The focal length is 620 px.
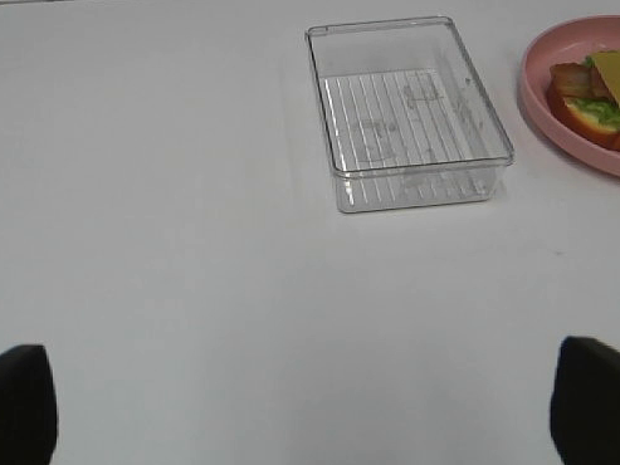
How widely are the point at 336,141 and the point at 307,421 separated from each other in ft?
0.825

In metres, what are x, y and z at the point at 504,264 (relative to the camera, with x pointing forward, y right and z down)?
(0.447, 0.139, 0.023)

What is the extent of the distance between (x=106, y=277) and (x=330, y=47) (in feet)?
0.964

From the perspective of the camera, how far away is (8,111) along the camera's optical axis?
21.86 inches

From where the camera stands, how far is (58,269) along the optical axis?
1.455 feet

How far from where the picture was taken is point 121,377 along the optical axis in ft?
1.280

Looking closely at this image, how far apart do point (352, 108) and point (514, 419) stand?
30.3 cm

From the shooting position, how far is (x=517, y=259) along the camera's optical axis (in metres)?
0.450

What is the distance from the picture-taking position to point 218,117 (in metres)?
0.552

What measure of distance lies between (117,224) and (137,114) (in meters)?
0.130

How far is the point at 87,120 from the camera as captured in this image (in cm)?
54.8

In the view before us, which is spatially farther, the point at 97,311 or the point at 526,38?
the point at 526,38

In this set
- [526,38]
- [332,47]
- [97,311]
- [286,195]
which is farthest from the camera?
[526,38]

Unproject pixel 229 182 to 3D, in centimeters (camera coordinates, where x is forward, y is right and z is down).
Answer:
(50.1, -6.5, -4.0)

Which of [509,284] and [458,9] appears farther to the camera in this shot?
[458,9]

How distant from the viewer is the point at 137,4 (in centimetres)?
67.2

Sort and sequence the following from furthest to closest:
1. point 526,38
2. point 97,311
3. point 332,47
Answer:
1. point 526,38
2. point 332,47
3. point 97,311

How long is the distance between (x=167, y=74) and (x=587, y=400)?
1.794 ft

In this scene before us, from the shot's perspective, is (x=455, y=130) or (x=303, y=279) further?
(x=455, y=130)

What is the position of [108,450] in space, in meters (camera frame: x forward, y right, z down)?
(0.361, -0.116, 0.125)

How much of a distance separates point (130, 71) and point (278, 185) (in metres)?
0.211

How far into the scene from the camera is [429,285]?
0.435 metres

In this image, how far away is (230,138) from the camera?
0.534 metres
